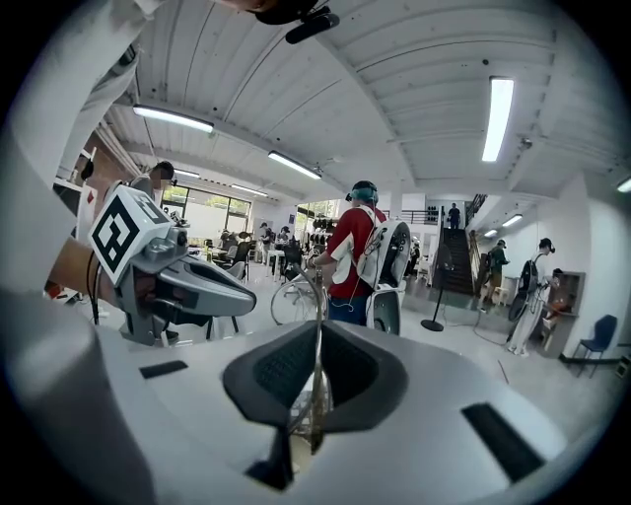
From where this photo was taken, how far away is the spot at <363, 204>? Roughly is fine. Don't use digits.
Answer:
One hundred centimetres.
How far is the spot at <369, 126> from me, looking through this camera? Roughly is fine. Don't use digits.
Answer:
One hundred sixty-seven centimetres.
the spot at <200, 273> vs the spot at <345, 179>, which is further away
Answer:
The spot at <345, 179>.
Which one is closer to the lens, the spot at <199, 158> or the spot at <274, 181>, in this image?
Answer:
The spot at <199, 158>.
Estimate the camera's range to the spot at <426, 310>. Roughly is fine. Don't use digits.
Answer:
Two hundred fifty-five centimetres.
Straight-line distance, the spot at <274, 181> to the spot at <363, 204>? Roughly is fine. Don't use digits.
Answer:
Four hundred eight centimetres.
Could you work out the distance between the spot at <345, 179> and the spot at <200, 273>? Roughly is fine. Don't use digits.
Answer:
Three hundred ninety-one centimetres.
